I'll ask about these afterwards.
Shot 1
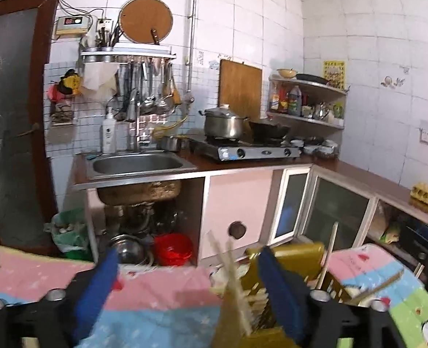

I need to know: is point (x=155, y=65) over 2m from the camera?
No.
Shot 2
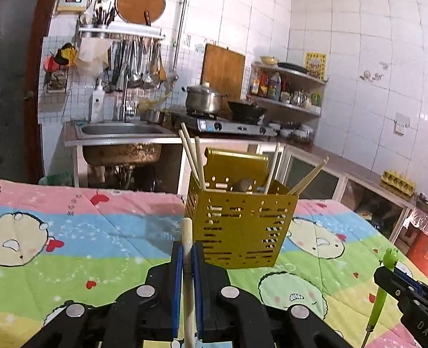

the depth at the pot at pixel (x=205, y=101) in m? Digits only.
1.4
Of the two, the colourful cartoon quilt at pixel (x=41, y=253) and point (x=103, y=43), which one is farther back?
point (x=103, y=43)
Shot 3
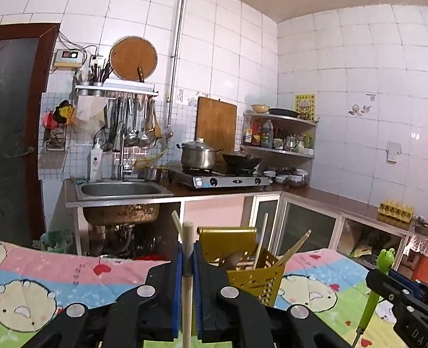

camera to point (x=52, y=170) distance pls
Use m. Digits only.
1.2
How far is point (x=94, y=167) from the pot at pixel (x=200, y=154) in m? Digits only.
0.7
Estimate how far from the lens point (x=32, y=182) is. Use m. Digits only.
1.1
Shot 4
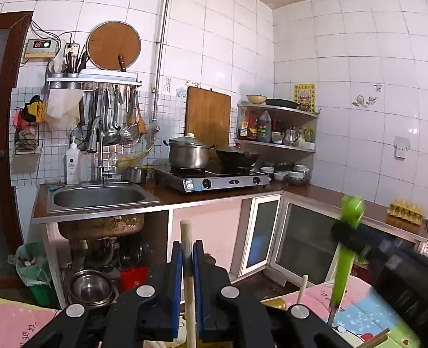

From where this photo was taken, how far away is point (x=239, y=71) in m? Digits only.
1.9
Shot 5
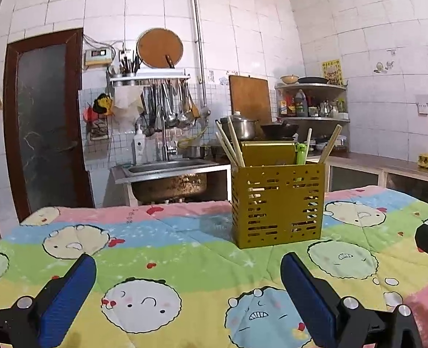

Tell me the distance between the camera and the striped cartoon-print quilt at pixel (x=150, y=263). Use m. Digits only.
0.3
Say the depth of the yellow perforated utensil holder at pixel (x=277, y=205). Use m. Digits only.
0.3
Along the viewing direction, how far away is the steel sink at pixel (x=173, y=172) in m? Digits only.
1.1
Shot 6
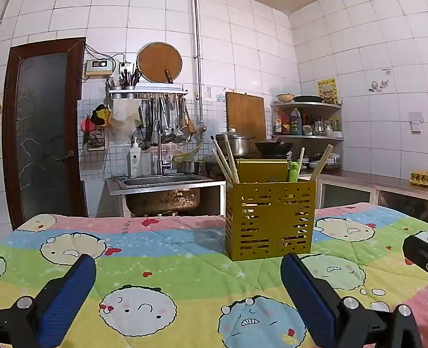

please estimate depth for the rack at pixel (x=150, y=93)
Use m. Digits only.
1.5
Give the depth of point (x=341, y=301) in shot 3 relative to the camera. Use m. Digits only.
0.4
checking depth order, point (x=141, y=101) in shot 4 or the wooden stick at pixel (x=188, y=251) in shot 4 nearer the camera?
wooden stick at pixel (x=188, y=251) in shot 4
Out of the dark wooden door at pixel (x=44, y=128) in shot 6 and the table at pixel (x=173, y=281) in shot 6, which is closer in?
table
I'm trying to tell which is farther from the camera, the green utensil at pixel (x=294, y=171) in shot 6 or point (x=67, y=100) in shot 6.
point (x=67, y=100) in shot 6
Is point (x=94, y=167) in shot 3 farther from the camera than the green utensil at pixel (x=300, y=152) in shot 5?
Yes.
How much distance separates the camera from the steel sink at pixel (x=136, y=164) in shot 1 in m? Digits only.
1.1
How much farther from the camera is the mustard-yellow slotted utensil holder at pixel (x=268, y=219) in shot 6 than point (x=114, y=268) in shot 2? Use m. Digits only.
0.1
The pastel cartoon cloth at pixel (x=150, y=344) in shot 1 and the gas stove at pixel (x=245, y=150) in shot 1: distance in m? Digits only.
1.1
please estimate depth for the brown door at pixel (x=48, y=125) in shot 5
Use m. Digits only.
1.3
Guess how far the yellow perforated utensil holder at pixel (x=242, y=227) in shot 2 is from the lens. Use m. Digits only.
0.3
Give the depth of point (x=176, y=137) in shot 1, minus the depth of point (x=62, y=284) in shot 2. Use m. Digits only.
1.2
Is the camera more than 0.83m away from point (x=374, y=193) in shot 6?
Yes.
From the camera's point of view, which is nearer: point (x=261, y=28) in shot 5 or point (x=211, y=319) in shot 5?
point (x=211, y=319) in shot 5
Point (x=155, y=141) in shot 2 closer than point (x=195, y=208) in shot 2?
No.
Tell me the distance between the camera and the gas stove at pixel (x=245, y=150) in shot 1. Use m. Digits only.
1.3
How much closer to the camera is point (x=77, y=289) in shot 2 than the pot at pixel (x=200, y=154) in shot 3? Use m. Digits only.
1.2
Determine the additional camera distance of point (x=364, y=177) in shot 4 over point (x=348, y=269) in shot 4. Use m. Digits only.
1.4
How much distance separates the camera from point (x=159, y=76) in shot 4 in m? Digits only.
1.4
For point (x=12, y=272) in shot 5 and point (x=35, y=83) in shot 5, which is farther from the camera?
point (x=35, y=83) in shot 5
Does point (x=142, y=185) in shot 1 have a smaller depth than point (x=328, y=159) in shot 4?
Yes.
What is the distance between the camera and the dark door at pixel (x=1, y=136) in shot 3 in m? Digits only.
1.0
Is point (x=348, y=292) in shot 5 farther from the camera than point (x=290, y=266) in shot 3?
No.
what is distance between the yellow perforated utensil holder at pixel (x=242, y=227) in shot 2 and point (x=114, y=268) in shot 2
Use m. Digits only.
0.2
